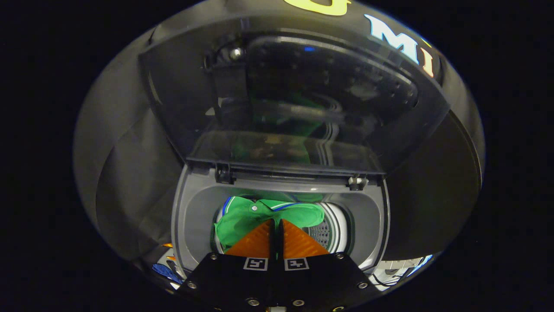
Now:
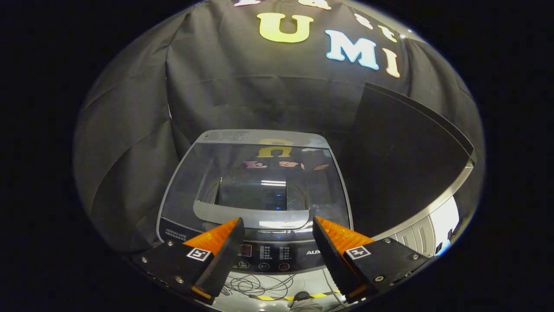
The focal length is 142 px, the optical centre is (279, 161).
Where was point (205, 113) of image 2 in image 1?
hidden
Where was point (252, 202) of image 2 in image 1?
hidden
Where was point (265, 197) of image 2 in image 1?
hidden
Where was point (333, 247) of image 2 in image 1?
on the gripper
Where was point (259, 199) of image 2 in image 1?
hidden
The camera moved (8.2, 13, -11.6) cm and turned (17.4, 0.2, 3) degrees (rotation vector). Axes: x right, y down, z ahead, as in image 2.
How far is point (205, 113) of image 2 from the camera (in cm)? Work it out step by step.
Same point in image 1: hidden, so can't triangulate
Depth by eye ~ 61.0 cm
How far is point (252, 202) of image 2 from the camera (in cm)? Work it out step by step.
Same point in image 1: hidden, so can't triangulate
Depth by eye ~ 24.1 cm
